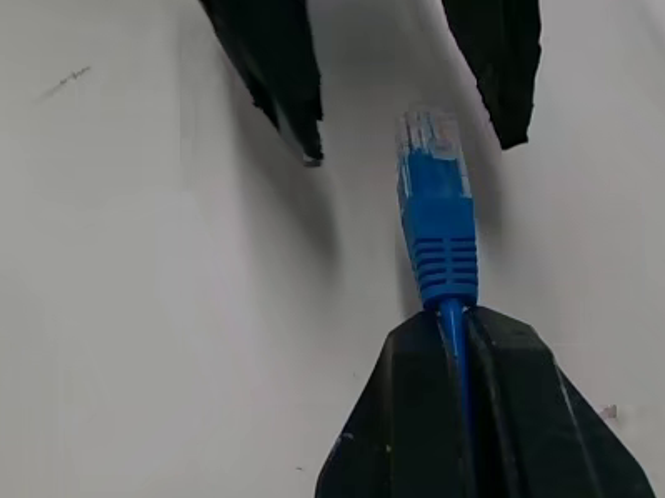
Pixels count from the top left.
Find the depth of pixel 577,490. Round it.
6 cm.
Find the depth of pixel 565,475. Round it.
6 cm.
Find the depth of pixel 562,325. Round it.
15 cm.
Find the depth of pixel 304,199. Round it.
16 cm.
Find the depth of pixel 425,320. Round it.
9 cm.
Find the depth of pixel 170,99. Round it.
18 cm.
